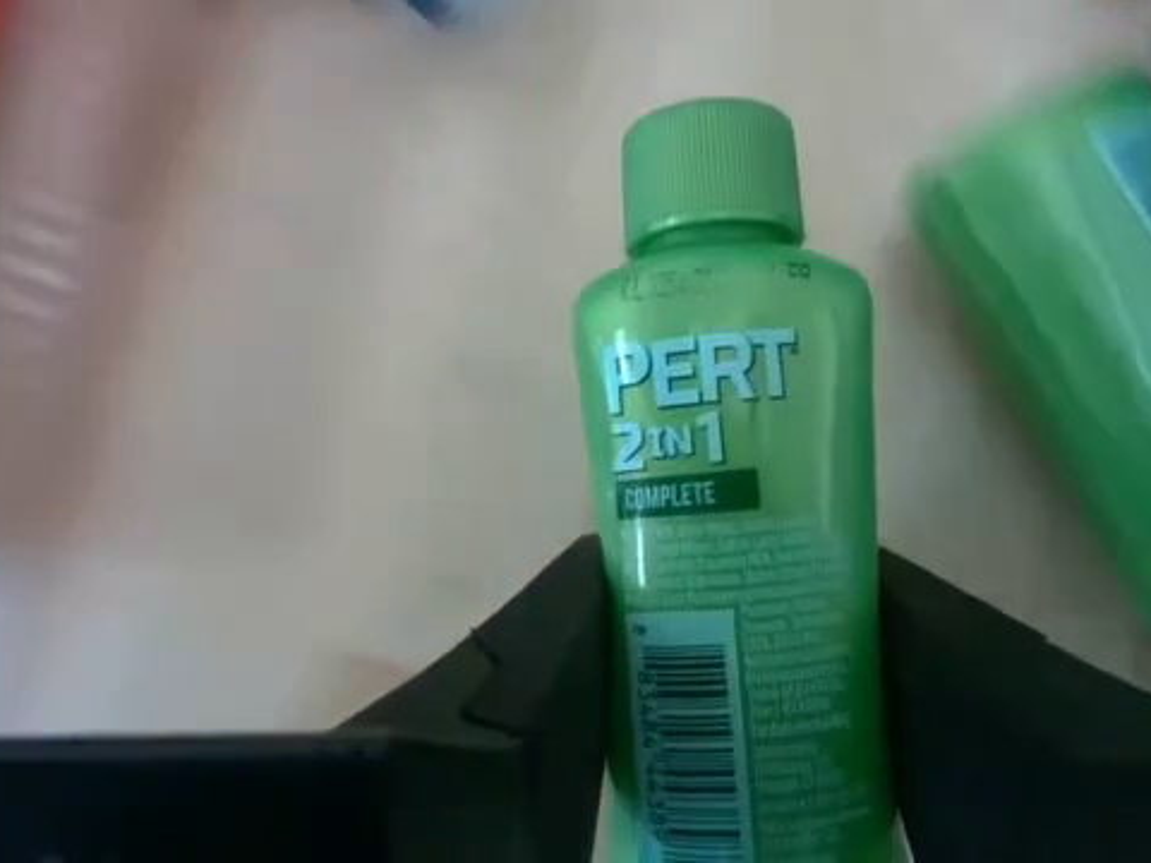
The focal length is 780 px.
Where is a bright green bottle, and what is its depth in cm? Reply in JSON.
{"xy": [722, 324], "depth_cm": 8.4}
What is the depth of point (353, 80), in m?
0.144
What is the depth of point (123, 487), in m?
0.139
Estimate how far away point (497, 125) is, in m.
0.140
